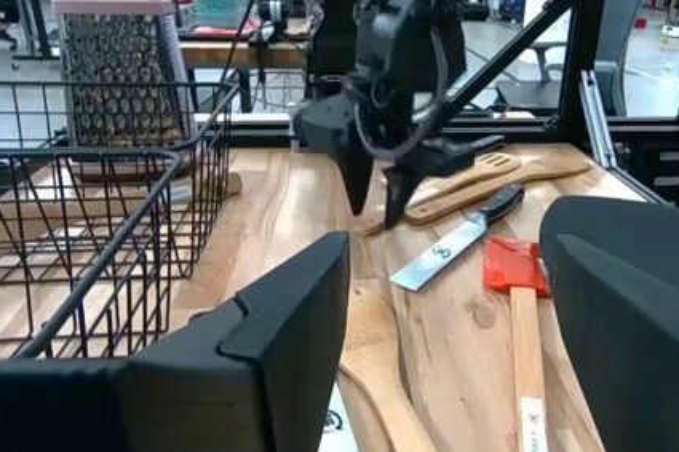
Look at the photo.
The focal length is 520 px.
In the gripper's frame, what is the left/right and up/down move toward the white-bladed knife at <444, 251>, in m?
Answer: To line the gripper up with the white-bladed knife at <444, 251> in its own frame, it should move 0.022 m to the right and 0.168 m down.
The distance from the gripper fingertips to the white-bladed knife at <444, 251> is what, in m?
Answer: Distance from the claw tips to the white-bladed knife at <444, 251> is estimated at 0.365 m.
